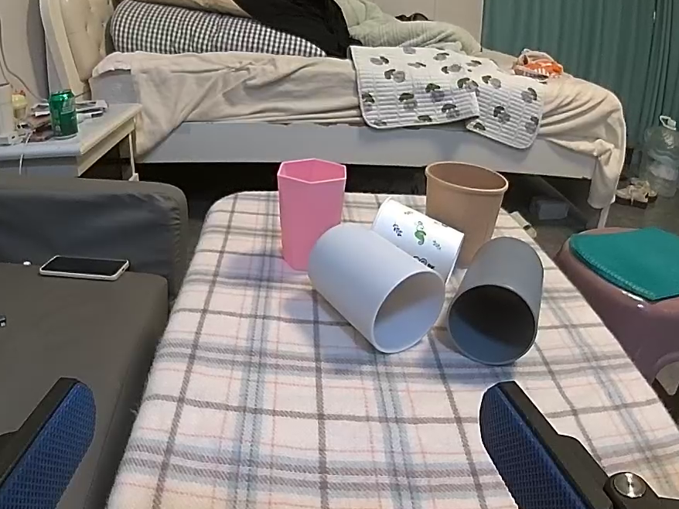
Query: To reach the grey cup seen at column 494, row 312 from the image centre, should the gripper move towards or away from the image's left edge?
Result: away from
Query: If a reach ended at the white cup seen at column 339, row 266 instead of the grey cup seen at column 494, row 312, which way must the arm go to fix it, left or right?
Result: right
